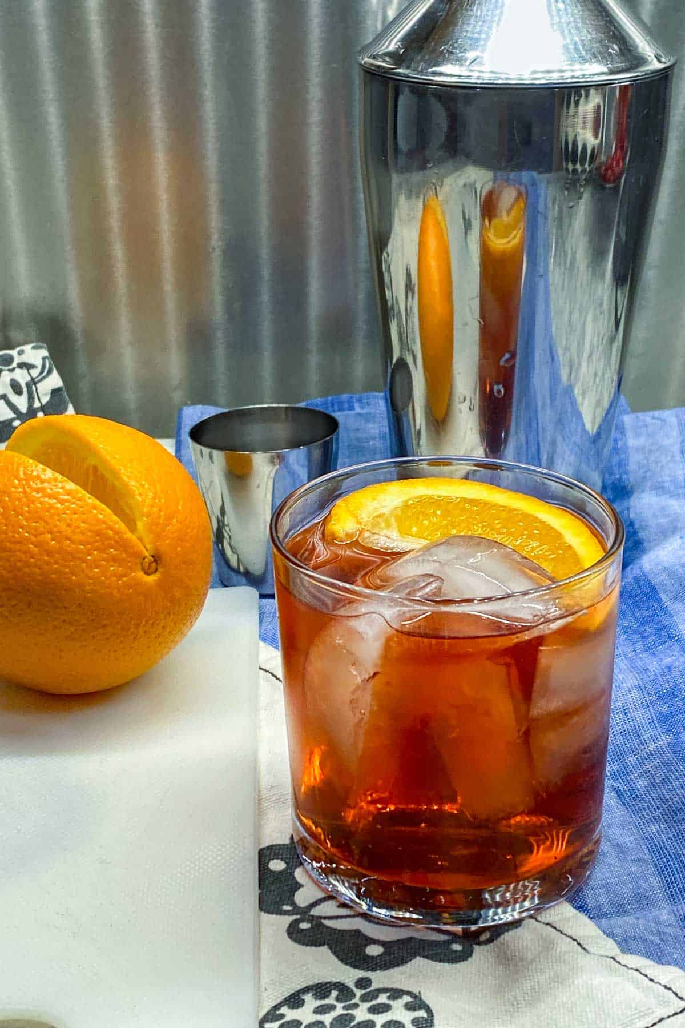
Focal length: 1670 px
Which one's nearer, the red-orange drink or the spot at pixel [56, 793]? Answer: The red-orange drink
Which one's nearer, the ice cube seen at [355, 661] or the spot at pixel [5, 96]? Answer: The ice cube seen at [355, 661]
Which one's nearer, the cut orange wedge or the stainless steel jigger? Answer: The cut orange wedge
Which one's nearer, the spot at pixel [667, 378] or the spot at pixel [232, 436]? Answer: The spot at pixel [232, 436]
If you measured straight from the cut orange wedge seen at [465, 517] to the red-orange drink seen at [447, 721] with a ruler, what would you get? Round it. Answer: ~7 cm
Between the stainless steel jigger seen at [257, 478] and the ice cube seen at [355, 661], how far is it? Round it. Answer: ~19 cm
